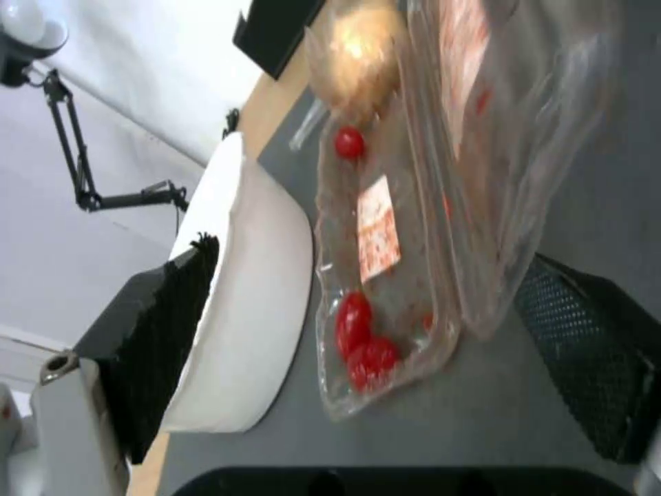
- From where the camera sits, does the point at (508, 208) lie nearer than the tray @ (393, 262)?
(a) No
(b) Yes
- (b)
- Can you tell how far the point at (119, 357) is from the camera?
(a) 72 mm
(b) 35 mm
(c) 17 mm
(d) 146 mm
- (a)
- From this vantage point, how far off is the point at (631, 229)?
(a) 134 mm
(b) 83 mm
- (a)
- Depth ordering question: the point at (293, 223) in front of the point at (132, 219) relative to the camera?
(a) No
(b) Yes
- (b)
